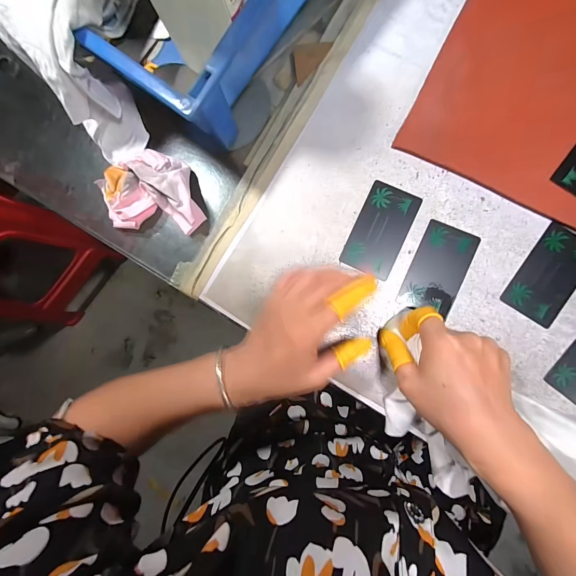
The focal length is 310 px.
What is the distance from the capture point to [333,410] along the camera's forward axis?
1.417ft

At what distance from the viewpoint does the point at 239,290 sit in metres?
0.303

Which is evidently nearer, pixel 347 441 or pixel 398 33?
pixel 398 33

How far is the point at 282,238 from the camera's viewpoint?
30.4 cm

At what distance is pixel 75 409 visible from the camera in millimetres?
282

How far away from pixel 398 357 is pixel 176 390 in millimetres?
206

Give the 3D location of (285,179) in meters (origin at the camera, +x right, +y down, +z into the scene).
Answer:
(-0.002, -0.107, 0.307)

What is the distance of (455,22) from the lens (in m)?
0.300

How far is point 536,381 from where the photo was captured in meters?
0.276

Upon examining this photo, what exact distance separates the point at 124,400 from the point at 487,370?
11.89 inches

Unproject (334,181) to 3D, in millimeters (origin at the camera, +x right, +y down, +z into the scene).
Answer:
(46, -105, 305)

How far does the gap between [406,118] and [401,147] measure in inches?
1.15

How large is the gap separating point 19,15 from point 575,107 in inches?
18.51

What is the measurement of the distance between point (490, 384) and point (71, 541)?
0.924 ft

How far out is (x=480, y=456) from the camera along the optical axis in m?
0.212

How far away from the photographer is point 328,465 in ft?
1.120

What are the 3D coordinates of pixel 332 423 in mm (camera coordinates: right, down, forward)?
(57, 174, 397)

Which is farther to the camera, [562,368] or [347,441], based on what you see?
[347,441]

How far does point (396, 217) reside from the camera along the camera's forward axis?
295 mm

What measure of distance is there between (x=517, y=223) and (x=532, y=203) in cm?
2.2

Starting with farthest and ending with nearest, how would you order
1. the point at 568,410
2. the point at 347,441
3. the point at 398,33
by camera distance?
the point at 347,441 > the point at 398,33 > the point at 568,410

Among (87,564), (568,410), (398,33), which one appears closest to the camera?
(87,564)

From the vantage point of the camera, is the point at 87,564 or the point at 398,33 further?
the point at 398,33
